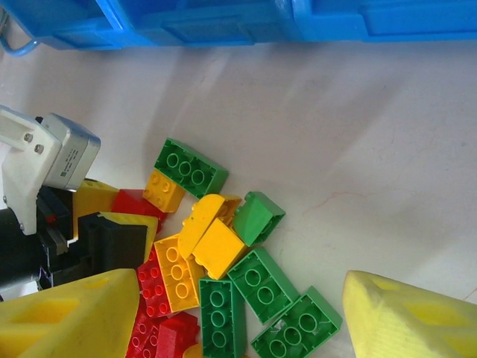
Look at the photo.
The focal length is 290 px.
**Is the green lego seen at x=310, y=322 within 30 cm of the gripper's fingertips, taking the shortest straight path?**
Yep

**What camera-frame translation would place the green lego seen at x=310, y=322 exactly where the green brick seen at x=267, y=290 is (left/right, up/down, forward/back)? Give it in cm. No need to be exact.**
Left: 3 cm / up: 2 cm / forward: 2 cm

